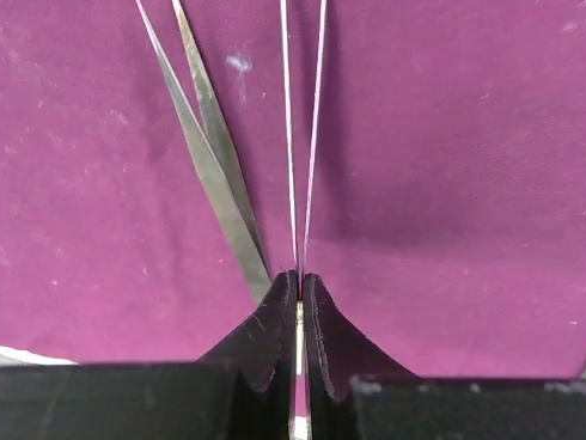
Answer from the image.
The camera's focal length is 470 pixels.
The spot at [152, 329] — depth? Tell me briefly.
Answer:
229mm or so.
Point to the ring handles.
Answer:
This photo doesn't show any ring handles.
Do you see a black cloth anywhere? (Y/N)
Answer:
N
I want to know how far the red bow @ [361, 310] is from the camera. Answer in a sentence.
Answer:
This image doesn't seem to have a red bow in it.
